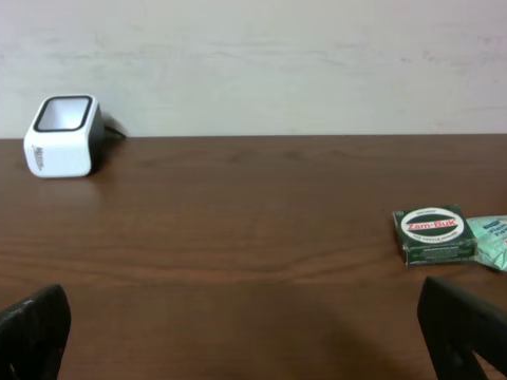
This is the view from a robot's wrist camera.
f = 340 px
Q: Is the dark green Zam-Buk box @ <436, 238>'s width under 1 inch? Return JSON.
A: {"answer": false}
